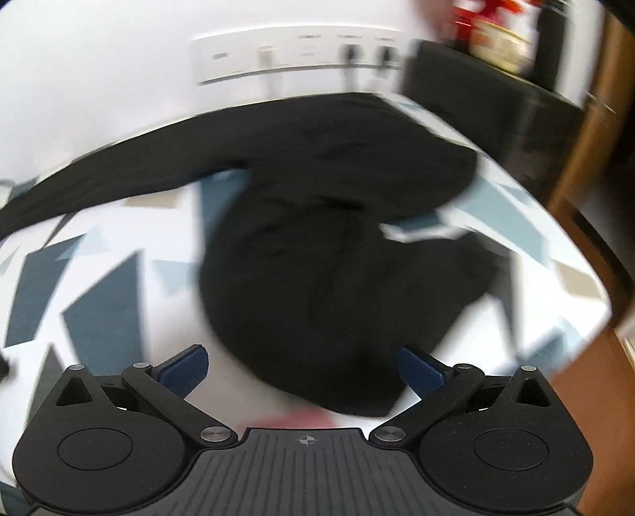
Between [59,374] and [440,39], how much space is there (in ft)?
2.887

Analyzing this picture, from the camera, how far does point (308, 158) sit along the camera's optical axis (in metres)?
0.331

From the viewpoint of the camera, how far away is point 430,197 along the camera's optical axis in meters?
0.301

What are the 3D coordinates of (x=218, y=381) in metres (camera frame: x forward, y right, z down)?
(0.192, -0.059, 0.073)

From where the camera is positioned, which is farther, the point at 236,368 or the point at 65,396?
the point at 236,368

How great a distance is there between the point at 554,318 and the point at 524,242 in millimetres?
103

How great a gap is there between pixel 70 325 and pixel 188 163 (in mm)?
245

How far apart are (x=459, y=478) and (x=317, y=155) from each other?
34.5 centimetres

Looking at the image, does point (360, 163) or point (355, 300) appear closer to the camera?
point (355, 300)

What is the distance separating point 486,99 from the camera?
35.4cm

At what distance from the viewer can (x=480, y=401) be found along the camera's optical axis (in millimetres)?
74

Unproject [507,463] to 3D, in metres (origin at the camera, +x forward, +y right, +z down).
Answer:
(0.039, 0.041, 0.037)

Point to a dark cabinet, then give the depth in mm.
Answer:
[495,106], 345 mm

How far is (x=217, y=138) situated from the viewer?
380 millimetres

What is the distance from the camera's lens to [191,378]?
0.356ft

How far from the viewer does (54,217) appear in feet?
1.044

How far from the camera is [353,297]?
0.217 meters

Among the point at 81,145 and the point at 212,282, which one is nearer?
the point at 212,282

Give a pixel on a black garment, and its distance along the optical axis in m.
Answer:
(326, 254), 0.250 m

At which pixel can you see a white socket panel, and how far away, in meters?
(301, 54), 0.445 meters
